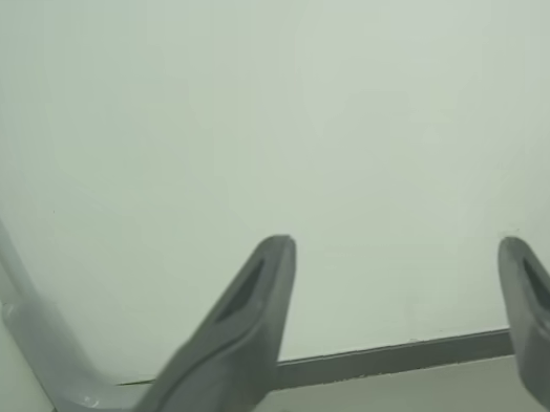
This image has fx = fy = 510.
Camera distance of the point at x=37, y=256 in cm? 71.0 centimetres
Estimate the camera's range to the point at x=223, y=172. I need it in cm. 64.0 centimetres
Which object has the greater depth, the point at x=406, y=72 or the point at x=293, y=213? the point at x=293, y=213
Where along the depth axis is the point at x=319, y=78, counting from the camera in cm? 58.1 centimetres
